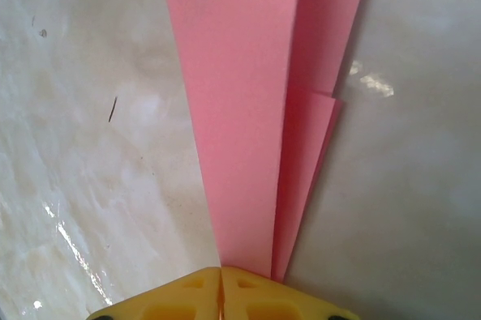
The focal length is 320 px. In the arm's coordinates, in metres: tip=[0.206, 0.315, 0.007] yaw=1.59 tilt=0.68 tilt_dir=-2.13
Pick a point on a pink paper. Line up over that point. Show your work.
Pink paper: at (233, 10)
Spot straight below the gripper: (223, 282)
Offset right in the picture ≈ 0.007 m
Offset up in the picture ≈ 0.073 m
Picture right, in the arm's axes = (cos(yaw), sin(yaw)) = (cos(1.59), sin(1.59)) = (-0.019, 1.000)
Picture up, in the arm's axes = (-sin(yaw), cos(yaw)) = (-1.000, -0.019)
Move = offset right × picture right + offset up × picture up = 0.007 × (-0.019, 1.000) + 0.073 × (-1.000, -0.019) = (-0.073, 0.006) m
New position = tip + move = (0.206, 0.315) + (-0.073, 0.006) = (0.133, 0.321) m
Length of the move = √((-0.073)² + 0.006²) = 0.073 m
Lined up before the move (within 0.02 m)? 0.073 ≥ 0.02, so no
